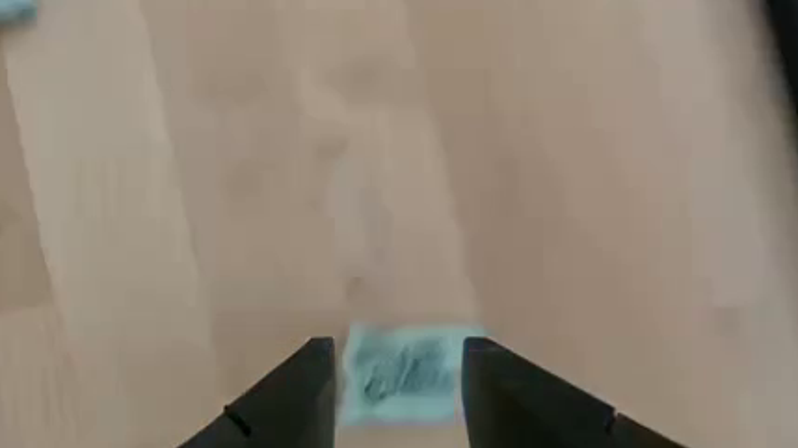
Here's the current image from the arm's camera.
[request] Is the sachet within 4.4 centimetres of the gripper's line of approach? Yes or no?
[reply] no
[request] Project the fingertip-to-sachet vector onto the approach axis: how long is it in cm?
[reply] about 8.3 centimetres
